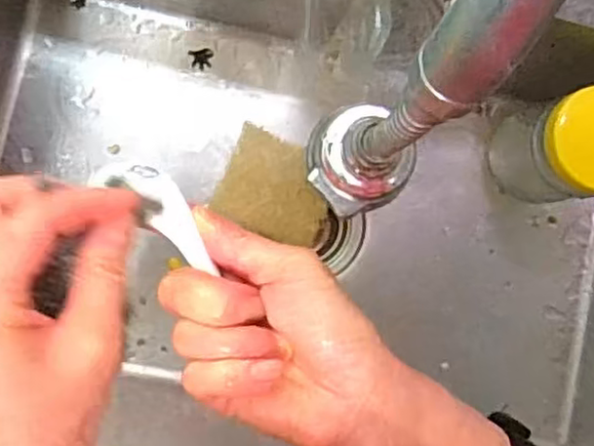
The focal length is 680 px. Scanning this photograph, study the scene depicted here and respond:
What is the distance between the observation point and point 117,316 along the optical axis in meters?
0.302

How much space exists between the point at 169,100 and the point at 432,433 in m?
0.422

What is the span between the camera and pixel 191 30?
2.049 ft

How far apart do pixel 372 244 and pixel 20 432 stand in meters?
0.431

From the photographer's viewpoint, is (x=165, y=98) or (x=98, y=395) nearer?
(x=98, y=395)

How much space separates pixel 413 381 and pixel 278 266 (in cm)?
8.0

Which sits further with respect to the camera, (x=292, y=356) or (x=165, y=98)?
(x=165, y=98)

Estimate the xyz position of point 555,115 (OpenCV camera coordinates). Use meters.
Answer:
(0.200, -0.083, 0.512)

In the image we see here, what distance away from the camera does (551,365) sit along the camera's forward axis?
2.137ft

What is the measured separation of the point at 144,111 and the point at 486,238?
0.345 meters

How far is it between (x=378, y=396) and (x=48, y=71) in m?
0.459

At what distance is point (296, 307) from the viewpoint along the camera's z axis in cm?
30.4

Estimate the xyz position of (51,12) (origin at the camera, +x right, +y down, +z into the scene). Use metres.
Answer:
(-0.217, -0.189, 0.613)

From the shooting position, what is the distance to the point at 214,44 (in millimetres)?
628

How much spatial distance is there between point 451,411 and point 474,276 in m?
0.360

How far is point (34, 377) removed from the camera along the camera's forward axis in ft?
0.902

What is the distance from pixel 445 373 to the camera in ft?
2.132

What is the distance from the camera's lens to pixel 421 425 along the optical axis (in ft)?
0.998

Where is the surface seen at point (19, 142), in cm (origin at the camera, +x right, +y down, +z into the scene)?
(-24.2, -7.2, 61.4)

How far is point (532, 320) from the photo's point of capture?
65.4 centimetres
